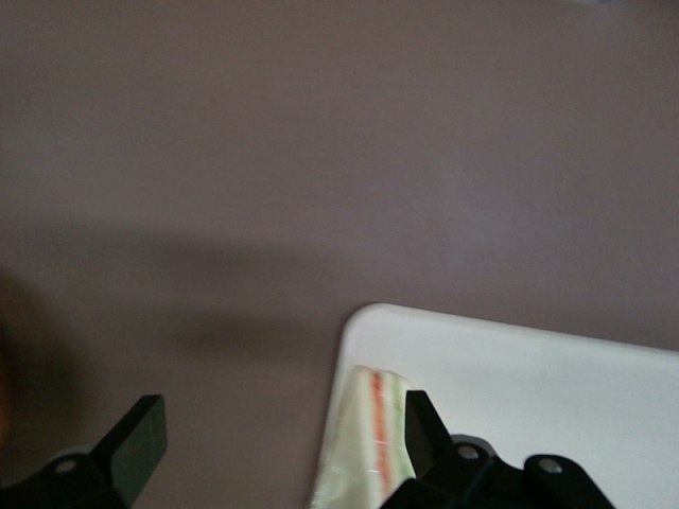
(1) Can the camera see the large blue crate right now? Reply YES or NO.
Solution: NO
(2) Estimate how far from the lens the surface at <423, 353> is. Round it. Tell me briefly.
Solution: Around 35cm.
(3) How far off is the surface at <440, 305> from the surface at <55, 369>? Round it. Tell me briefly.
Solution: About 32cm.
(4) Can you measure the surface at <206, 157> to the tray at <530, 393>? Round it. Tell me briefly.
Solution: ~34cm
